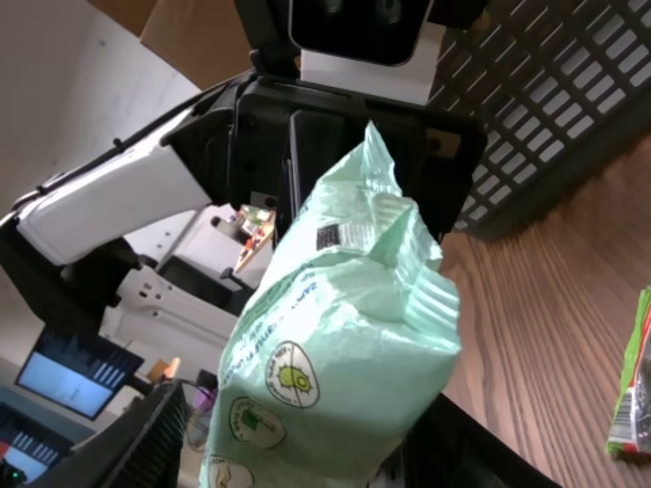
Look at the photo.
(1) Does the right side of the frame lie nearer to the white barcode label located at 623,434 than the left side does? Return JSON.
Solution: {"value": "yes"}
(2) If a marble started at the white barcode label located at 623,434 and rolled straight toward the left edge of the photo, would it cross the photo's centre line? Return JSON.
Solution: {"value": "yes"}
